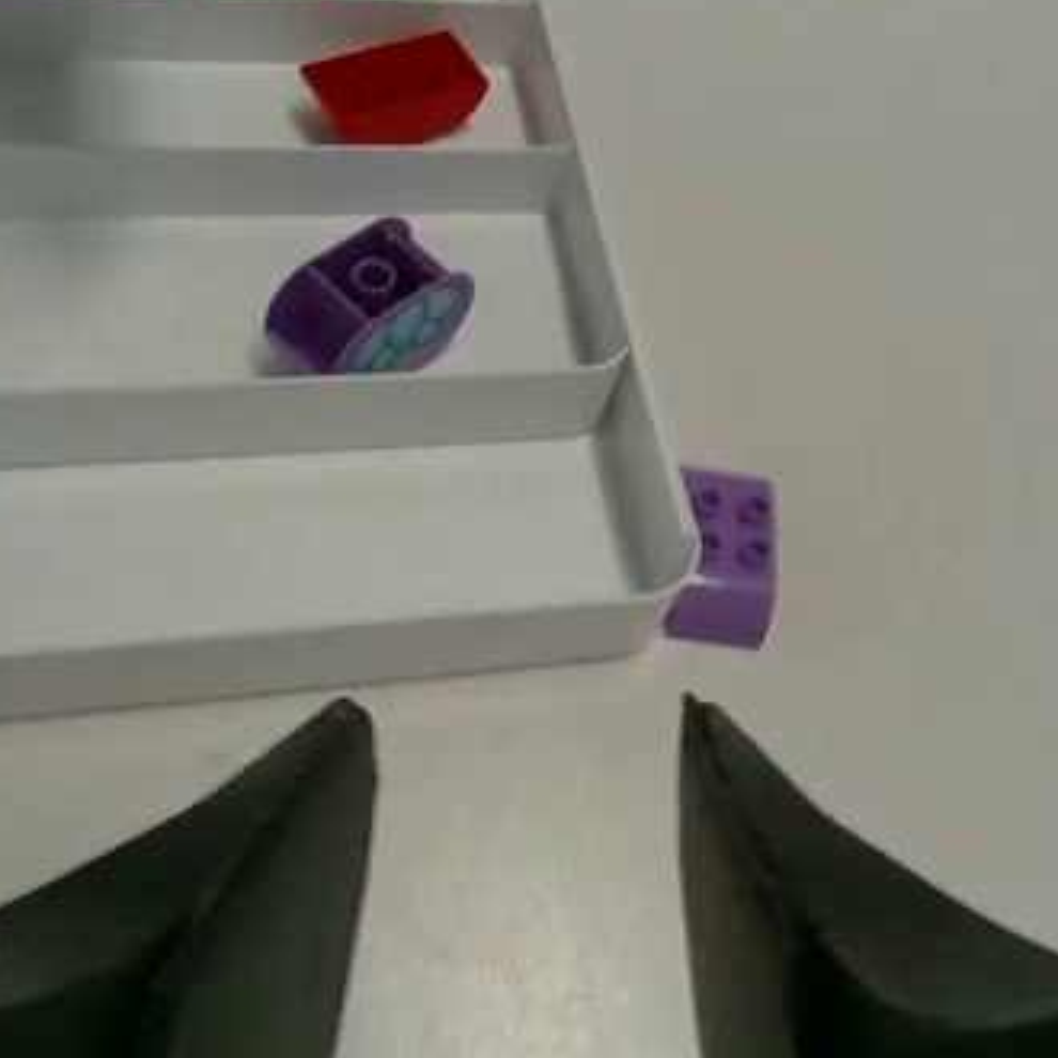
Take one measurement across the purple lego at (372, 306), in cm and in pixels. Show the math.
True span ≈ 5.3 cm
Edge pixels: (308, 371), (426, 253)
Apparent span = sqrt((426 - 308)^2 + (371 - 253)^2) = 167 px
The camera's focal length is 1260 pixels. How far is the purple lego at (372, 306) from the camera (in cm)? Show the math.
Distance from the camera = focal length * true span / apparent span = 1260 * 5.3 / 167 = 40.0 cm
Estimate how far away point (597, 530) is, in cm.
41.8
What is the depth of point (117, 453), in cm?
38.9
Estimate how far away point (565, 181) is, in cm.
45.9
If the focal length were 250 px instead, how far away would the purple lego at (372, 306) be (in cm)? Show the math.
Distance from the camera = focal length * true span / apparent span = 250 * 5.3 / 167 = 7.9 cm
